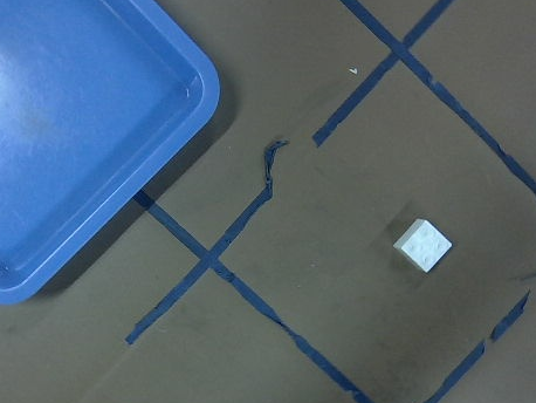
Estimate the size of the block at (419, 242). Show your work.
Real size ≈ 3.6 cm
Opposite edges: (407, 231), (438, 259)
Apparent size = √((438 − 407)² + (259 − 231)²) = 42 px
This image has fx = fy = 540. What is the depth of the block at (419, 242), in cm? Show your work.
Distance from the camera = focal length × real size / apparent size = 540 × 3.6 / 42 = 46.3 cm
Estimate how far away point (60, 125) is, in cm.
45.2
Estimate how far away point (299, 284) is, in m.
0.477
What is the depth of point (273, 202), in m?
0.468
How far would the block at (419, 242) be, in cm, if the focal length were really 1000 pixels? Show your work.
Distance from the camera = focal length × real size / apparent size = 1000 × 3.6 / 42 = 85.7 cm
